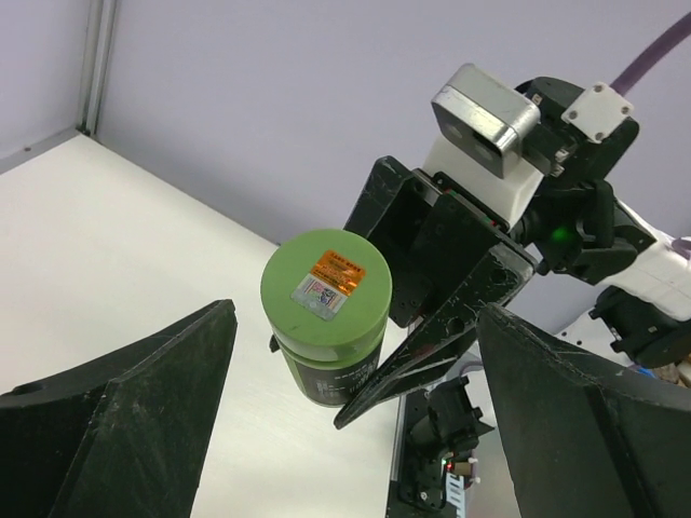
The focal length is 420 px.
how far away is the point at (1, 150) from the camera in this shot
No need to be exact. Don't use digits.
sixty-four centimetres
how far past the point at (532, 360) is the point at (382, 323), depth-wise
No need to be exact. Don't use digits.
six centimetres
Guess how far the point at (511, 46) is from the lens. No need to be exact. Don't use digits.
sixty-one centimetres
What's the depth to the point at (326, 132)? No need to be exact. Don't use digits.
seventy-four centimetres
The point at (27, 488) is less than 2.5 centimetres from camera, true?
nope
